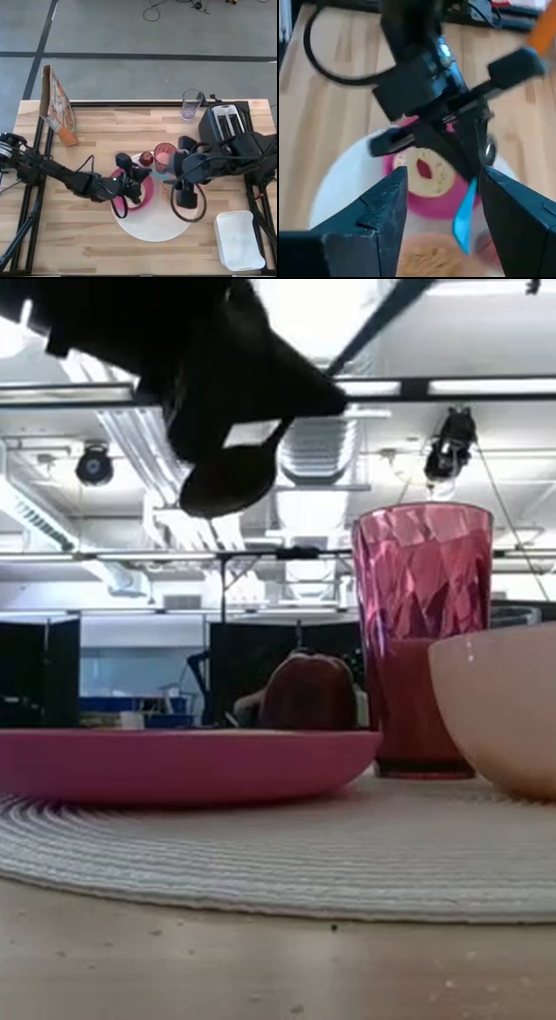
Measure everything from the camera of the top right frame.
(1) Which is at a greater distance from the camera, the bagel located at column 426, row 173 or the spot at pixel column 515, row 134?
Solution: I think the spot at pixel column 515, row 134.
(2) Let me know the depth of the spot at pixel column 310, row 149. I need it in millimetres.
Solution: Around 453mm.
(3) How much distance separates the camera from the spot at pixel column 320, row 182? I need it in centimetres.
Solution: About 43.2cm.
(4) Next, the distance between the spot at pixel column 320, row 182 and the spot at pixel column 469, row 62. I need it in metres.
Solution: Around 0.401m.
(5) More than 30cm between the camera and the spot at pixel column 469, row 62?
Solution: yes
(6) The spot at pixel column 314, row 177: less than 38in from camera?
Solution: yes
